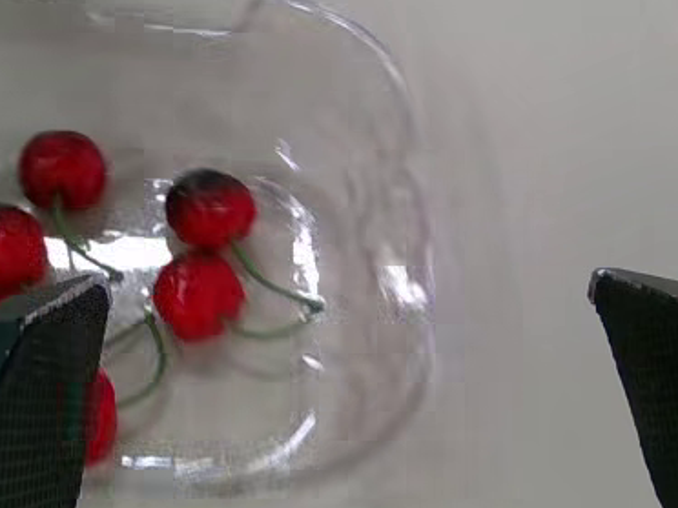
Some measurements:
Between pixel <212, 341> and pixel <514, 159>, the one that comes first in depth is pixel <212, 341>.
In camera coordinates, the cherries near <195, 295> has a depth of 23 centimetres.
Pixel <305, 448> appears at a camera distance of 24 centimetres.
For pixel <57, 421> versus pixel <212, 385>, closer to the camera is pixel <57, 421>.
From where the picture was taken, pixel <86, 434> is about 9 centimetres away.
Pixel <77, 115> lies at roughly 27 centimetres from the camera.
The straight-line distance between pixel <212, 385> and the cherries near <195, 295> is 3 centimetres.
